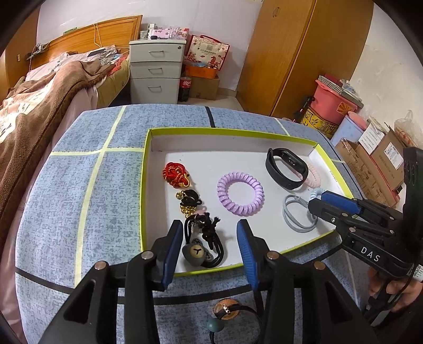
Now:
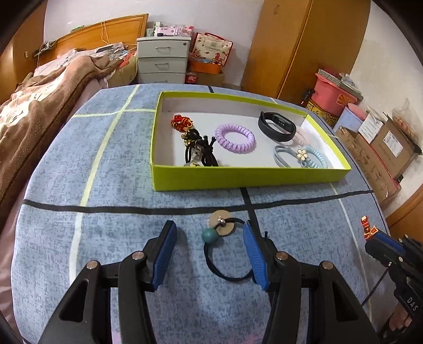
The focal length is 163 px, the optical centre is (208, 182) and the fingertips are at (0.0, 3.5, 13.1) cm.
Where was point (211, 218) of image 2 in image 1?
[216, 308]
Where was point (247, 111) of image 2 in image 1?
[253, 146]
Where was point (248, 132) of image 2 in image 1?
[255, 183]
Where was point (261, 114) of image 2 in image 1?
[269, 152]
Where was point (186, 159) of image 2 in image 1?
[186, 237]
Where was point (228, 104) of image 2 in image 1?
[231, 141]
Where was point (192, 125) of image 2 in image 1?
[189, 183]
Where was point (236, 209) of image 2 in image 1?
[241, 291]
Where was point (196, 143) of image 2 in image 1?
[196, 218]
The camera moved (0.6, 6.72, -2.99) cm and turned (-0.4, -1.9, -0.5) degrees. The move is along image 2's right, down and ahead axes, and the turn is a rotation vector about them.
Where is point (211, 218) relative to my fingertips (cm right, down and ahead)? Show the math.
Same point in image 1: (216, 308)
Lens distortion: too large to triangulate
Depth ≈ 12.9 cm
Right of the camera = (x - centre x) × depth / focal length = (211 - 208) × 12.9 / 163 = 0.2 cm
Down from the camera = (y - centre y) × depth / focal length = (218 - 182) × 12.9 / 163 = 2.8 cm
From the fingertips = (right, down, depth) - fingertips = (0.2, 2.8, 12.9) - (0.0, 3.5, 13.1) = (0.2, -0.7, -0.2) cm
Between the fingers? yes
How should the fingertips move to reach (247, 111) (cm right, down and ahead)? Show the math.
Same point in image 1: (253, 146)
Lens distortion: too large to triangulate
Depth ≈ 24.8 cm
Right of the camera ≈ 6.4 cm
Down from the camera ≈ -11.8 cm
From the fingertips = (right, down, depth) - fingertips = (6.4, -11.8, 24.8) - (0.0, 3.5, 13.1) = (6.4, -15.3, 11.7) cm
Between the fingers? no
